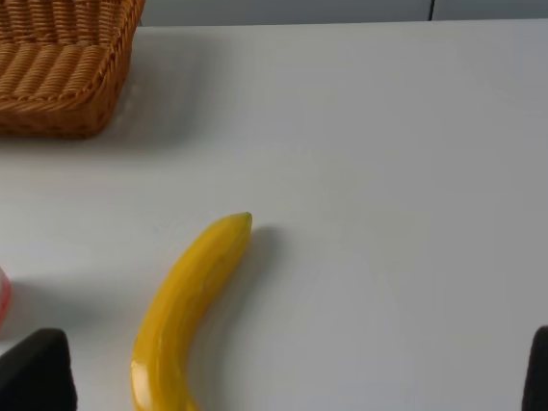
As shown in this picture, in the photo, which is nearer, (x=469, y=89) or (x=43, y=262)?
(x=43, y=262)

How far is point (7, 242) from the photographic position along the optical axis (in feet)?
1.534

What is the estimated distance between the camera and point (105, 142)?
0.539 metres

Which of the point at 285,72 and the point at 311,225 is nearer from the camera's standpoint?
the point at 311,225

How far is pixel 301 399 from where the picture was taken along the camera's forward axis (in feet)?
1.213

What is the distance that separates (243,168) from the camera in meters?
0.507

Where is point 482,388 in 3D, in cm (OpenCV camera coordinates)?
(13.1, 11.4, 36.8)

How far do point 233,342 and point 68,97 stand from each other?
248mm

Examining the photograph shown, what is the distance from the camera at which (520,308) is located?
403mm

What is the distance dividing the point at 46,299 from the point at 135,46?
1.049 ft

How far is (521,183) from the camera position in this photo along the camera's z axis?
1.568 feet

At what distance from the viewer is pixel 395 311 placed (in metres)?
0.407

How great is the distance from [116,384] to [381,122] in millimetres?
319

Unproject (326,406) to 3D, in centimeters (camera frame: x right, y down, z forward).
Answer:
(3.2, 12.6, 36.6)

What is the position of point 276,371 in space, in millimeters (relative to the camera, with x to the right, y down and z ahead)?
(2, 109, 384)

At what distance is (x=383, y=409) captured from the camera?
363 millimetres

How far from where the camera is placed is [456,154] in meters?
0.503

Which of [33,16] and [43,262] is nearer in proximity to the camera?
[43,262]

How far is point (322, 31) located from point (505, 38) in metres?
0.191

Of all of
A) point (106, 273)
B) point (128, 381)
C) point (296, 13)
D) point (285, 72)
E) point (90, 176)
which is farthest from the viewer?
point (296, 13)

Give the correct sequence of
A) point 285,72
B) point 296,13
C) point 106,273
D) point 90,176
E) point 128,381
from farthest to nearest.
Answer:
point 296,13 > point 285,72 > point 90,176 > point 106,273 > point 128,381

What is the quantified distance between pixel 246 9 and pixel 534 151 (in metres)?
0.404

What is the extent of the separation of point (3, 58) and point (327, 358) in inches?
18.00
